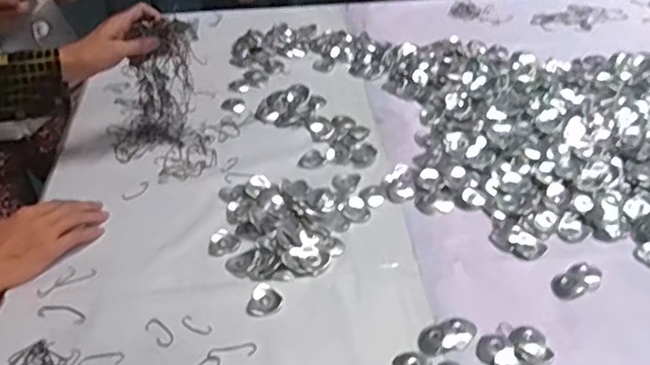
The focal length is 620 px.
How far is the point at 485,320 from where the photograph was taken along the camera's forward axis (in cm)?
61.4

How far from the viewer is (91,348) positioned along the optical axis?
2.015 ft

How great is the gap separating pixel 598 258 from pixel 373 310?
10.47 inches

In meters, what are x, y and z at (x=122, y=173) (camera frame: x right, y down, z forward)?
(-0.272, -0.012, 0.846)

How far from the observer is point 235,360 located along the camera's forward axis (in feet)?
1.942

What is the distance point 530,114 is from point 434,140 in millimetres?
142

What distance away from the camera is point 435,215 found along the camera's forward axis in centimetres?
74.8

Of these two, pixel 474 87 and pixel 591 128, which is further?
pixel 474 87

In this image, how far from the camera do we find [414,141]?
87.1cm

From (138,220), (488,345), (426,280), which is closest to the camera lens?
(488,345)

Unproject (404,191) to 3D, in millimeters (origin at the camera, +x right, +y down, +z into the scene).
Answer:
(101, 12, 784)

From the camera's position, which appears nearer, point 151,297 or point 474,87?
point 151,297

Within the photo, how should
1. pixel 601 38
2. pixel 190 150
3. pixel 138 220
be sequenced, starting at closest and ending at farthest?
1. pixel 138 220
2. pixel 190 150
3. pixel 601 38

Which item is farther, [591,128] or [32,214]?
[591,128]

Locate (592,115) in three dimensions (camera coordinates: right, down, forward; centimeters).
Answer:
(36.7, -9.1, 83.8)

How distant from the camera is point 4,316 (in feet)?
2.134

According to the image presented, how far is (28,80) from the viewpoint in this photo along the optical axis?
782mm

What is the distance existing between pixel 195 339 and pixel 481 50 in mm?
716

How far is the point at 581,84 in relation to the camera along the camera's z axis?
3.034ft

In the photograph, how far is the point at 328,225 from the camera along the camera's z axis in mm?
728

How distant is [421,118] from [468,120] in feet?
0.235

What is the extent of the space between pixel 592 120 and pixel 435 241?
30.3cm

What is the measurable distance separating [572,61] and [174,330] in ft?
2.434
